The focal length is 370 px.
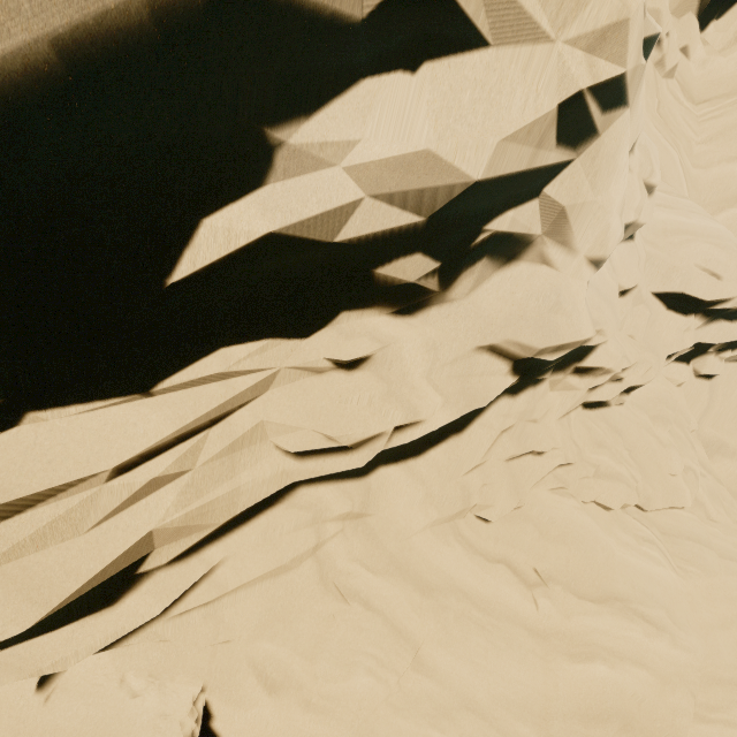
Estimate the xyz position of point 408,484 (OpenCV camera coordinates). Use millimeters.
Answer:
(894, 2603, 8289)

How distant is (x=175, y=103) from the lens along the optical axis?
2408 mm

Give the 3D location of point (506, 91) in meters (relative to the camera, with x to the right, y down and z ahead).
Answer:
(1.33, -2.67, 3.55)

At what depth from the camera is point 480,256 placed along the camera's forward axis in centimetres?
523

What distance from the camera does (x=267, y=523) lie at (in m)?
6.64

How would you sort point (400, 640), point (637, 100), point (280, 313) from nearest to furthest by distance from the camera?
point (280, 313), point (637, 100), point (400, 640)

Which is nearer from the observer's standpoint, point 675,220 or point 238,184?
point 238,184

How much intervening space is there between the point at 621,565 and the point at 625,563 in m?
0.20

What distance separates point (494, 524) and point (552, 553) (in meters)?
1.77

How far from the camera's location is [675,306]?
10578mm

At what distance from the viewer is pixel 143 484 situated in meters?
4.30

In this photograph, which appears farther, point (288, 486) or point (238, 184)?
point (288, 486)

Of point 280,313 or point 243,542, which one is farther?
point 243,542

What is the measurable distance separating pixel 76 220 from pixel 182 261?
0.77m

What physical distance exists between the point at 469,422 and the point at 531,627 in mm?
6328

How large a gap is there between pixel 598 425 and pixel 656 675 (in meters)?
6.37

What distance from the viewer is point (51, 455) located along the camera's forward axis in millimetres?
3727

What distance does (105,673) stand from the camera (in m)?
6.65

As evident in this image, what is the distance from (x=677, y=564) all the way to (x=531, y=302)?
11845 millimetres

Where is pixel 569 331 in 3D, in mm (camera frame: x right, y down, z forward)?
(3344, -623, 6133)

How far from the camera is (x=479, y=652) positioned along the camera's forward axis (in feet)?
29.5

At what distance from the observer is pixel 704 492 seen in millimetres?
13250

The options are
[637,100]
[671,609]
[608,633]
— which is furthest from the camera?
[671,609]
